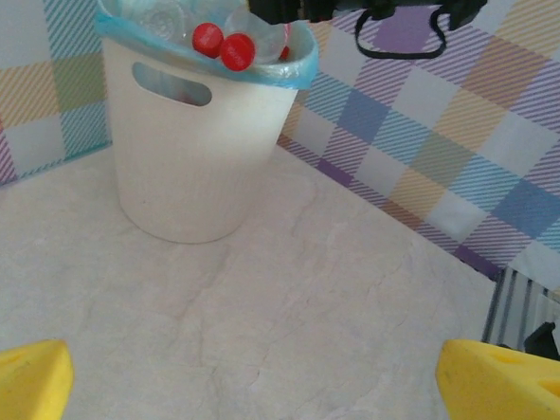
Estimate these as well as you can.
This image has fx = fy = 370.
Q1. What's the approach-axis offset to the plastic bottles near column 224, row 45 from the fingertips?
A1. 29.7 centimetres.

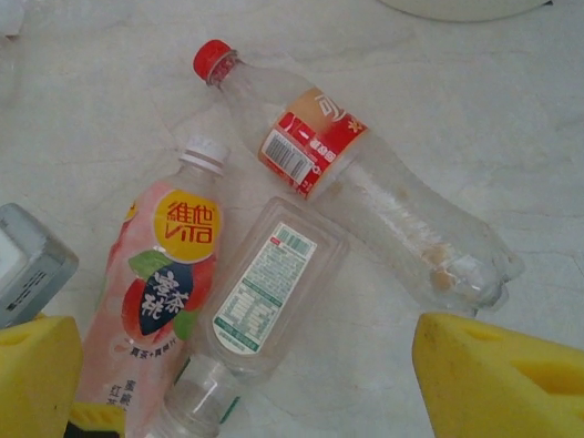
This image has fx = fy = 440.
Q2. What's the approach-axis offset to the red-labelled bottle near column 316, row 155 from the fingertips?
A2. 17.0 centimetres.

